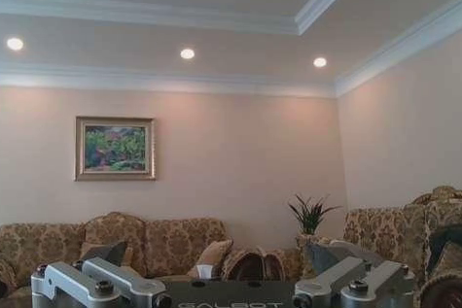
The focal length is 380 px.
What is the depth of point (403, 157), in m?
3.552
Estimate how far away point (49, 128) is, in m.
3.732
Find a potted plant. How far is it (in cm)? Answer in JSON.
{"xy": [310, 218], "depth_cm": 386.3}
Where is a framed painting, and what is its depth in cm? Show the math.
Location: (114, 147)
Edge pixels: (76, 148), (155, 148)
Size in pixels = 155 - 76 = 79 px
Physical size ≈ 77.7 cm
Depth = focal length · physical size / size in pixels = 380 · 77.7 / 79 = 373.7 cm
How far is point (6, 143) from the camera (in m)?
3.614
